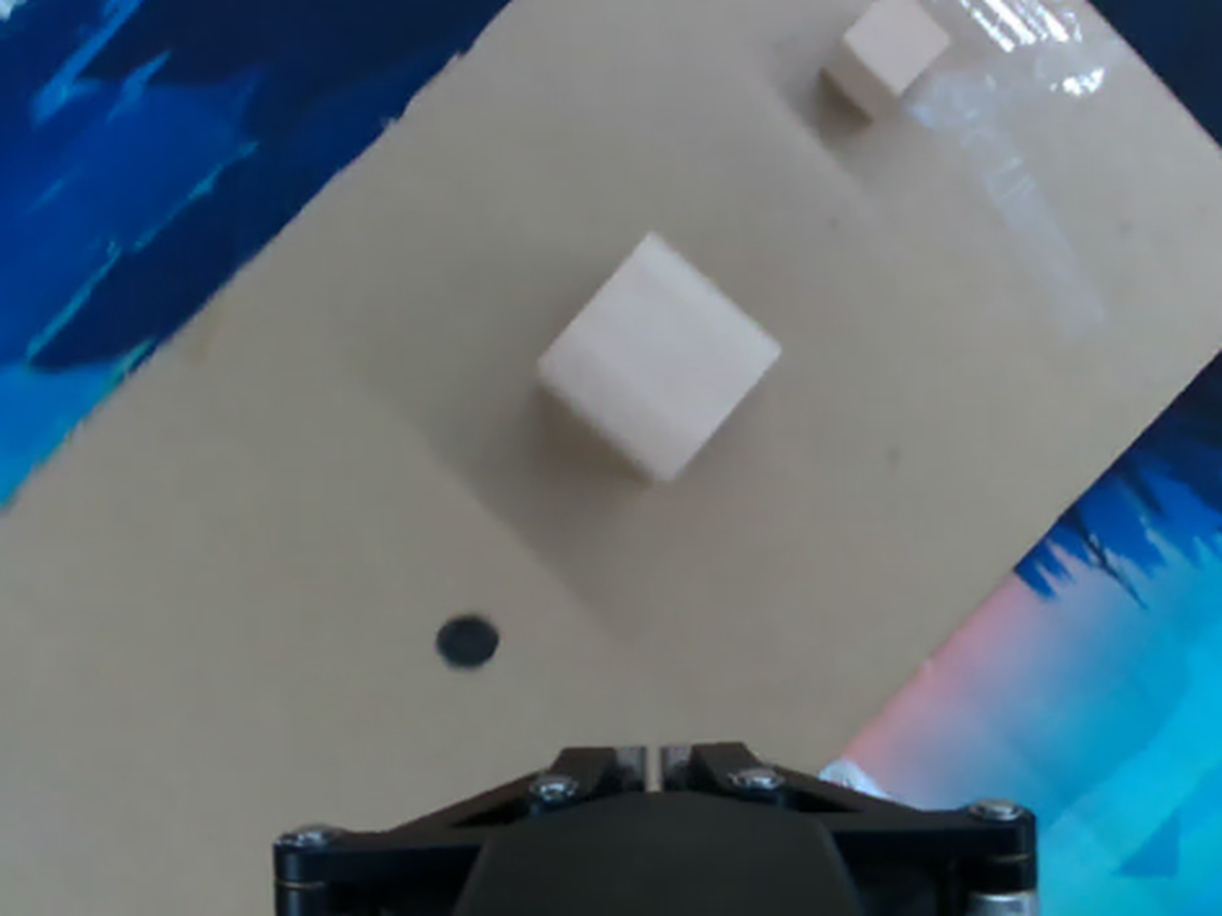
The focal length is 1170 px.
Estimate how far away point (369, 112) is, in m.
0.446
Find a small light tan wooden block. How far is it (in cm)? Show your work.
Pixel: (657, 361)
Edge pixels: (598, 429), (718, 290)
Size in the image = √((718 - 598)² + (429 - 290)²) = 184 px
Real size ≈ 6.2 cm
Distance = focal length × real size / size in the image = 1170 × 6.2 / 184 = 39.4 cm
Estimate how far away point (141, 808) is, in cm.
43.4
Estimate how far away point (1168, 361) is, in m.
0.475
